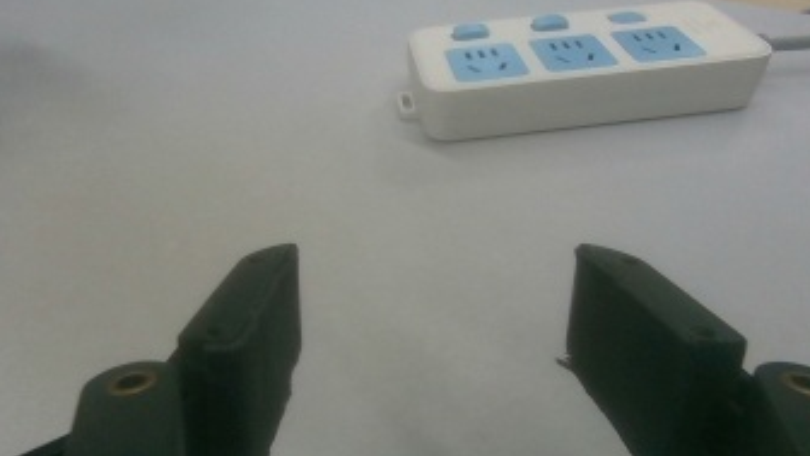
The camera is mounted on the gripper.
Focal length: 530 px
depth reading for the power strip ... 24.0 centimetres
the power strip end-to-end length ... 16.8 centimetres
